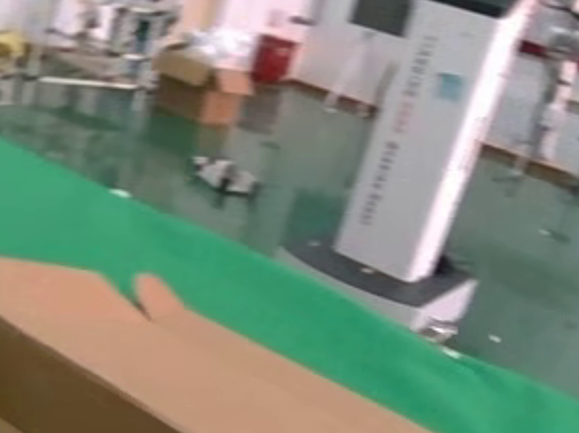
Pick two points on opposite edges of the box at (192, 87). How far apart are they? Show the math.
True size ≈ 60.5 cm
Edges: (159, 77), (242, 104)
Apparent size = √((242 − 159)² + (104 − 77)²) = 87 px
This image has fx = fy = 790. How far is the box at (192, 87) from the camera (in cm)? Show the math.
Depth = focal length × true size ÷ apparent size = 790 × 60.5 ÷ 87 = 549.4 cm
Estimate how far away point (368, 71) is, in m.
6.36
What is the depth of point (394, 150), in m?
2.44
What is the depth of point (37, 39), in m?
4.94
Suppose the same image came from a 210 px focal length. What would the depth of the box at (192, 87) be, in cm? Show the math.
Depth = focal length × true size ÷ apparent size = 210 × 60.5 ÷ 87 = 146.0 cm
